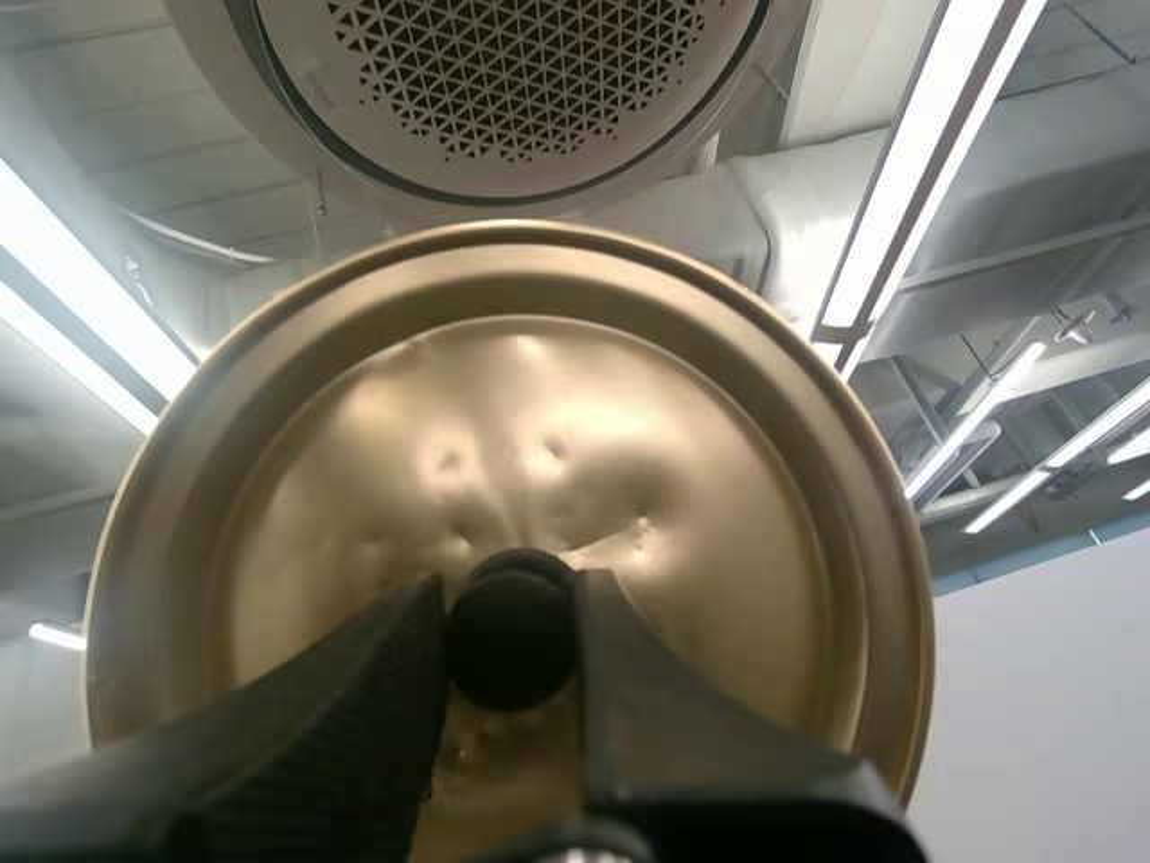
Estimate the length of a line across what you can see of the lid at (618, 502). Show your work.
Real span ≈ 15.8 cm
Opposite edges: (131, 470), (915, 523)
Span in pixels = √((915 − 131)² + (523 − 470)²) = 786 px
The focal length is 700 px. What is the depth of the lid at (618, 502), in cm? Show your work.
Depth = focal length × real span / span in pixels = 700 × 15.8 / 786 = 14.1 cm
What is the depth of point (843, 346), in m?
2.319
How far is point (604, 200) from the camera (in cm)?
124.5
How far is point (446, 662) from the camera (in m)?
0.126
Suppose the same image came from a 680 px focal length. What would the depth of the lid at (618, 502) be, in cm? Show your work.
Depth = focal length × real span / span in pixels = 680 × 15.8 / 786 = 13.7 cm
